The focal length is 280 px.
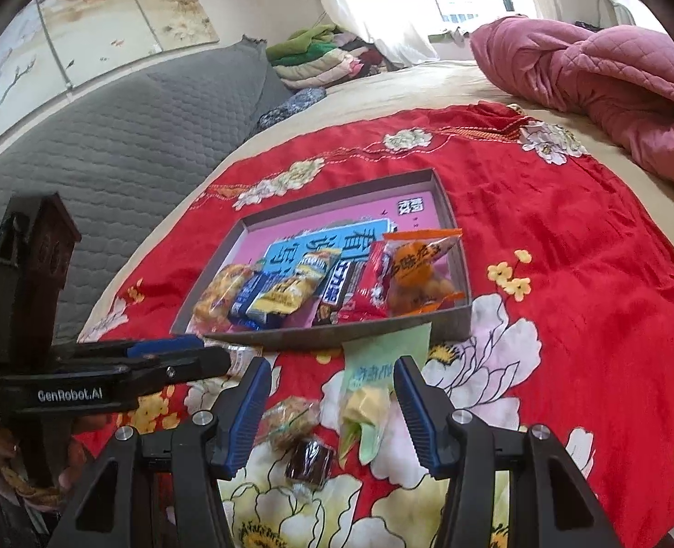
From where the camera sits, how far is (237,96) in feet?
3.745

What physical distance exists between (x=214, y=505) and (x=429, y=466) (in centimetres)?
5.9

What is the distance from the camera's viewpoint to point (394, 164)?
0.416m

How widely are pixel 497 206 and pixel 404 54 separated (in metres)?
2.491

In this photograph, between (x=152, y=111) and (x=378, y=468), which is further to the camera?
(x=152, y=111)

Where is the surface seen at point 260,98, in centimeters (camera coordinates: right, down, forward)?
(-41.7, -97.5, 128.8)

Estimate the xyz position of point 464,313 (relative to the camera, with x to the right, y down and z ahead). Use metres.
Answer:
(0.085, 0.025, 0.172)

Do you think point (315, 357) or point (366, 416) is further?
point (315, 357)

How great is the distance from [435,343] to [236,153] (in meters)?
1.019

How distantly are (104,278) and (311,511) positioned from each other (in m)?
0.754

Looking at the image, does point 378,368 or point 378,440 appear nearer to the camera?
point 378,440

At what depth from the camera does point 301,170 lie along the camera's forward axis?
547 millimetres

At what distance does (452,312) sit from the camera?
6.81 inches

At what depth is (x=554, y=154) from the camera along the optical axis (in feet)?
1.028

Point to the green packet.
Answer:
(374, 382)

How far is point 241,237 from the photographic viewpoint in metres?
0.421

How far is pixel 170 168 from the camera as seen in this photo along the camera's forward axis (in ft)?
2.616

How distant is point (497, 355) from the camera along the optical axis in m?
0.164
